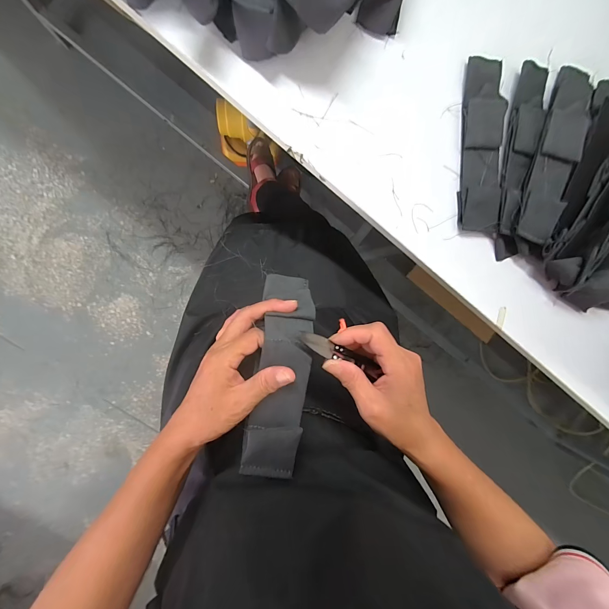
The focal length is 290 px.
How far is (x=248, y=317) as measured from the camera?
0.262 meters

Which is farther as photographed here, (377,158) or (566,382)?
(566,382)

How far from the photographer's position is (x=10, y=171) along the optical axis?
99.1 cm

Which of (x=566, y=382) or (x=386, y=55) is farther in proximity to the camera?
(x=566, y=382)

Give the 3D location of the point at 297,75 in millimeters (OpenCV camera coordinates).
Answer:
(-8, -259, 330)

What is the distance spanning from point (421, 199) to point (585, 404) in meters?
0.371

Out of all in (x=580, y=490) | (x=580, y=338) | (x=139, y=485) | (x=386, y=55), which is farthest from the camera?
(x=580, y=490)

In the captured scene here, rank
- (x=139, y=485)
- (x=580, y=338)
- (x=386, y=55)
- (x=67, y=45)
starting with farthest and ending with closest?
1. (x=67, y=45)
2. (x=580, y=338)
3. (x=386, y=55)
4. (x=139, y=485)

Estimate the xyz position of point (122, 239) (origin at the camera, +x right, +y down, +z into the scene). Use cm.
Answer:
(-64.3, -23.0, 103.4)

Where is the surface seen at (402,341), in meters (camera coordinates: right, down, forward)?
(0.417, 0.157, 1.249)

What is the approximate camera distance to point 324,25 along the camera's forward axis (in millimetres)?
272

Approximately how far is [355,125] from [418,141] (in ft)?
0.261

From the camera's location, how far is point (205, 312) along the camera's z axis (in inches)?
16.78

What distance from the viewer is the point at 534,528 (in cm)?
27.2

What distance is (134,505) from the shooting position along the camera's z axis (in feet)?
0.753

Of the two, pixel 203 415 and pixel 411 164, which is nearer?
pixel 203 415

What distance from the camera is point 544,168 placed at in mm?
349

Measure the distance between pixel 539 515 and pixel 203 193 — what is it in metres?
2.167

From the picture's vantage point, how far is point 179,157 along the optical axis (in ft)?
3.359

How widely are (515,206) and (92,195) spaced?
121.9 centimetres

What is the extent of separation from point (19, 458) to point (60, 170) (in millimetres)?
1079

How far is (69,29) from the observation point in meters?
0.933

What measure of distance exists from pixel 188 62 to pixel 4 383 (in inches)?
50.83
